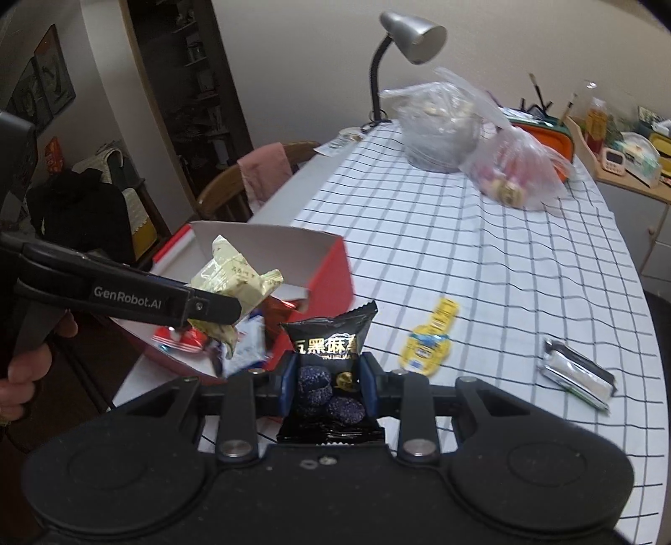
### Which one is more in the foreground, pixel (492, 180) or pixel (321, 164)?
Pixel (492, 180) is in front.

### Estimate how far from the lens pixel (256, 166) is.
Pixel (256, 166) sits about 86.8 cm away.

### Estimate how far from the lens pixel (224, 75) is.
The camera is 213.7 cm from pixel (224, 75).

